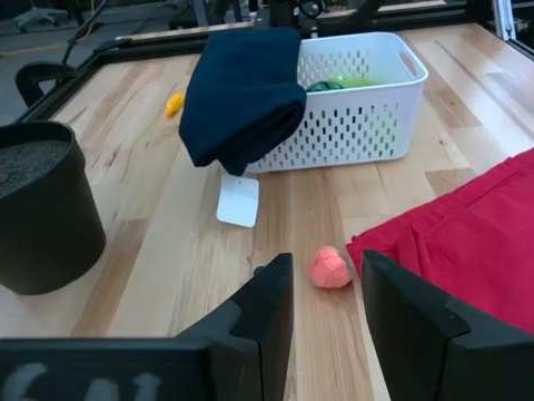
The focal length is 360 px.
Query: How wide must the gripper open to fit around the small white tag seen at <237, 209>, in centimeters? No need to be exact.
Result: around 3 cm
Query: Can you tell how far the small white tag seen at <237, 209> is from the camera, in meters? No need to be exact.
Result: around 0.32 m
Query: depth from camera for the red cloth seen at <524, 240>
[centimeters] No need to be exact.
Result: around 27 cm
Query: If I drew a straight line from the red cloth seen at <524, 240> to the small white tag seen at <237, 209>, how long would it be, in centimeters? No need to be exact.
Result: around 23 cm
